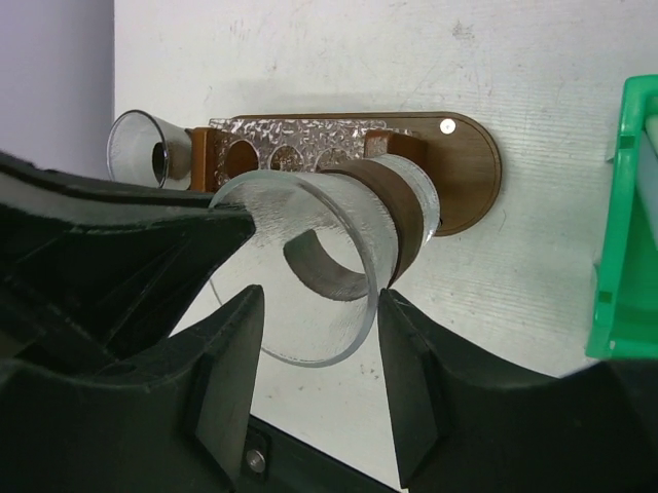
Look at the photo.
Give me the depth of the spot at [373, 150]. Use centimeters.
27

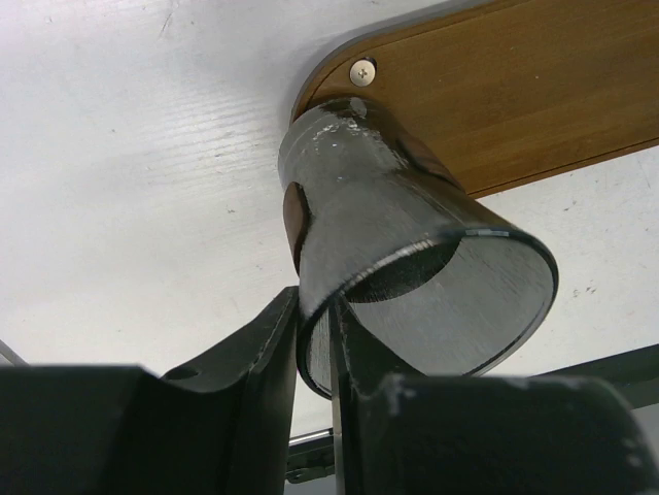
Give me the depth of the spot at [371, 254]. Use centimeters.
10

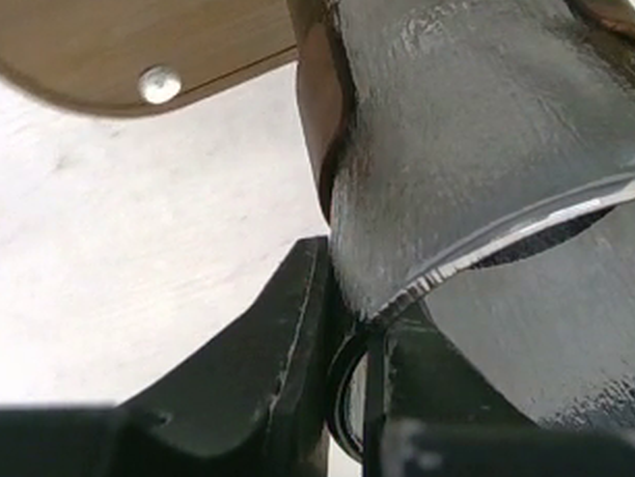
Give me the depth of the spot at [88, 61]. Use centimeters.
25

